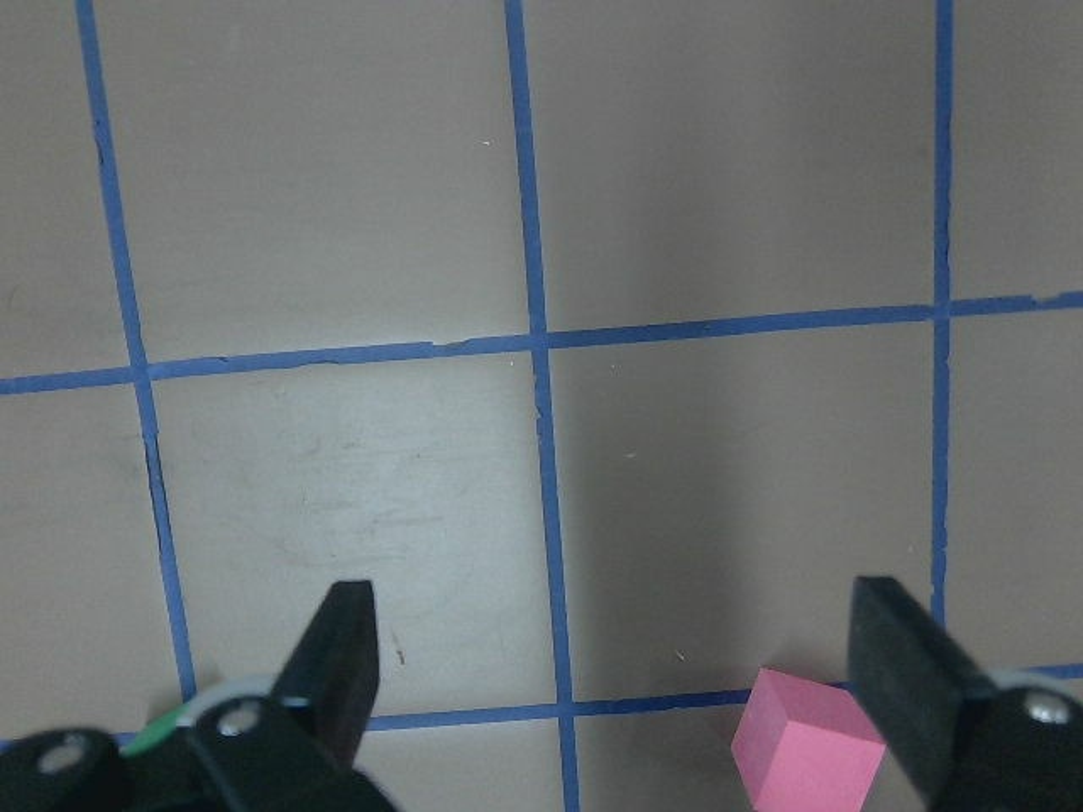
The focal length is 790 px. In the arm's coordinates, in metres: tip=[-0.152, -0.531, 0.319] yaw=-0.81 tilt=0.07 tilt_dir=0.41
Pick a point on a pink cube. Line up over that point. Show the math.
Pink cube: at (809, 748)
Spot straight below the gripper: (574, 393)
Gap right in the image ≈ 0.127 m
Gap up in the image ≈ -0.197 m
Image right, in the arm's axes = (cos(yaw), sin(yaw)) = (cos(-0.81), sin(-0.81)) = (0.689, -0.724)
Image up, in the arm's axes = (-sin(yaw), cos(yaw)) = (0.724, 0.689)
Move = gap right · image right + gap up · image up = 0.127 · (0.689, -0.724) + (-0.197) · (0.724, 0.689) = (-0.055, -0.228) m
New position = tip + move = (-0.152, -0.531) + (-0.055, -0.228) = (-0.207, -0.759) m
Distance to move = √((-0.055)² + (-0.228)²) = 0.235 m
Already lined up (within 0.02 m)? 0.235 ≥ 0.02, so no
